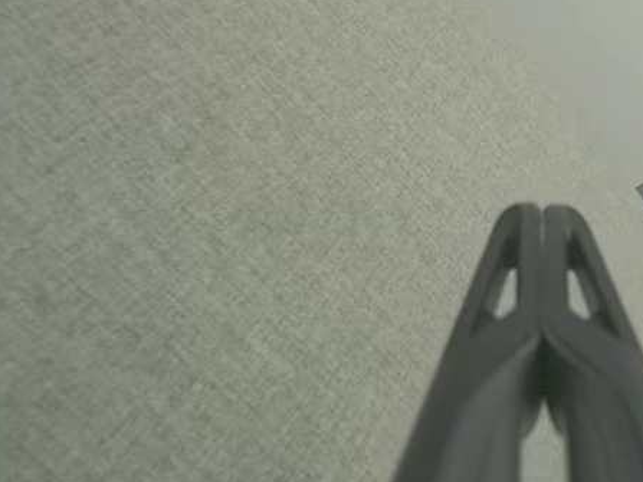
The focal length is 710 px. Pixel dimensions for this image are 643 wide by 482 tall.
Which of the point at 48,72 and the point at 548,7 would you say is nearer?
the point at 48,72

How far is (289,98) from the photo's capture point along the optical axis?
229 millimetres

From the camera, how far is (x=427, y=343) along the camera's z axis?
0.219 metres

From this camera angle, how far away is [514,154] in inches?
12.10

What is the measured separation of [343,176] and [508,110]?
0.132 meters

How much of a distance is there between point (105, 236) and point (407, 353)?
0.281 ft

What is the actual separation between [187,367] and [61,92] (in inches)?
2.74

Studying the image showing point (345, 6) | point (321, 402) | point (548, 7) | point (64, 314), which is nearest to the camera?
point (64, 314)

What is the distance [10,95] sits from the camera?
17.8 centimetres

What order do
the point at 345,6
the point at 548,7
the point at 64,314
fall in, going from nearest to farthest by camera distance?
the point at 64,314, the point at 345,6, the point at 548,7

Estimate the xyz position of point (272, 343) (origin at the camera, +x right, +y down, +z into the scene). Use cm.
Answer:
(-1.1, 2.5, 18.9)

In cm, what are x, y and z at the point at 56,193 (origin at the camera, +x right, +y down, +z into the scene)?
(-5.4, -1.1, 17.5)

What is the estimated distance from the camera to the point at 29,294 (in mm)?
163

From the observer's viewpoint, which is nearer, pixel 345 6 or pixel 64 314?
pixel 64 314

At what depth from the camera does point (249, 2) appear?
238 millimetres

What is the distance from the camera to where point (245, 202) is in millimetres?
202

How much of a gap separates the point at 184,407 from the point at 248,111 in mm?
86

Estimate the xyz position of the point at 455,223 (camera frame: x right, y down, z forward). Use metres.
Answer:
(0.046, -0.006, 0.253)

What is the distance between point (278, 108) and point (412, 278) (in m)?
0.066

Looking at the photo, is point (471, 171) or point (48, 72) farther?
point (471, 171)

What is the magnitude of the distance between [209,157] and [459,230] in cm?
9.4

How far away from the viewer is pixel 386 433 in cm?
19.7

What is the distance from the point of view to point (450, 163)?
0.270 meters
